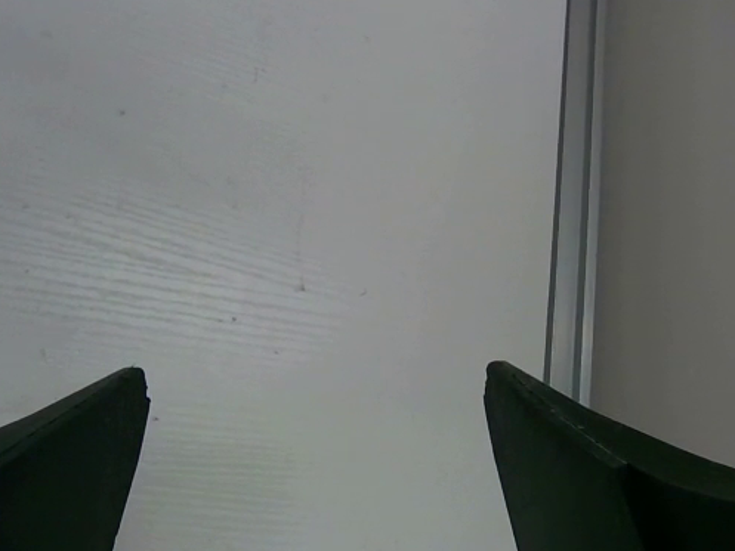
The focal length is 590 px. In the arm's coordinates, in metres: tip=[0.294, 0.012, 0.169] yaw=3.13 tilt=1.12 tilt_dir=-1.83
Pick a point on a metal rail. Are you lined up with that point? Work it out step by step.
Metal rail: pixel (574, 164)
Spot straight below the gripper: (189, 393)
Gap right in the picture: about 0.279 m
Gap up in the picture: about 0.170 m
Picture right, in the arm's axes = (cos(yaw), sin(yaw)) = (cos(3.13), sin(3.13)) = (-1.000, 0.012)
Picture up, in the arm's axes = (-sin(yaw), cos(yaw)) = (-0.012, -1.000)
Move = gap right * picture right + gap up * picture up = 0.279 * (-1.000, 0.012) + 0.170 * (-0.012, -1.000) = (-0.281, -0.167) m
Target = tip + move = (0.294, 0.012) + (-0.281, -0.167) = (0.013, -0.155) m
Length of the move = sqrt((-0.281)^2 + (-0.167)^2) = 0.327 m
Lined up (within 0.02 m)? 0.327 >= 0.02, so no
